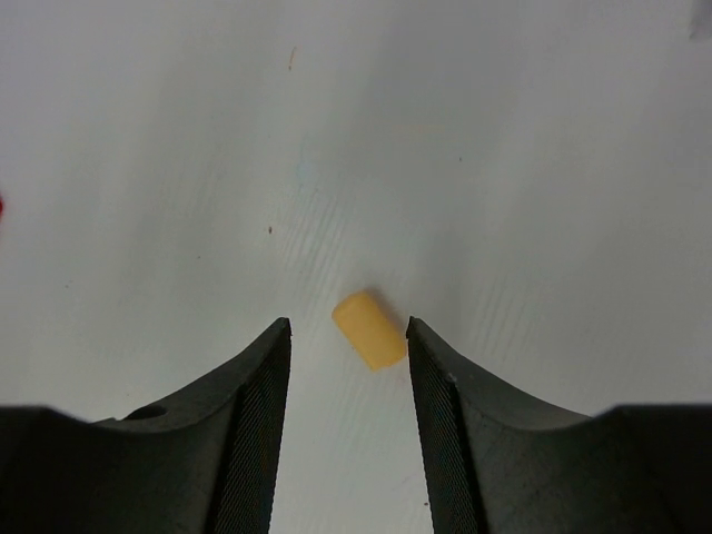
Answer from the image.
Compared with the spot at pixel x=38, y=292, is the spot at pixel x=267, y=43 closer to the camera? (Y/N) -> Y
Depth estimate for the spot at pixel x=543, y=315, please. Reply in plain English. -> I'd say 22.5 cm.
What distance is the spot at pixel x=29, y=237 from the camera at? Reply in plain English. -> The spot at pixel x=29, y=237 sits about 28.7 cm away.
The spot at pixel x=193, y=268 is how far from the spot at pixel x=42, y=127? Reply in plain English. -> Roughly 14.0 cm.
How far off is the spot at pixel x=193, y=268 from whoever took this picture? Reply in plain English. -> Estimated at 26.4 cm.
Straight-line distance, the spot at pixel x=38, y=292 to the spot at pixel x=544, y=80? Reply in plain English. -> ~33.4 cm
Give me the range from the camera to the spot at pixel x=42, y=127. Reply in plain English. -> Somewhere near 28.0 cm.
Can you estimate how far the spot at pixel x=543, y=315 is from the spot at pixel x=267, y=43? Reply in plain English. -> ~21.3 cm
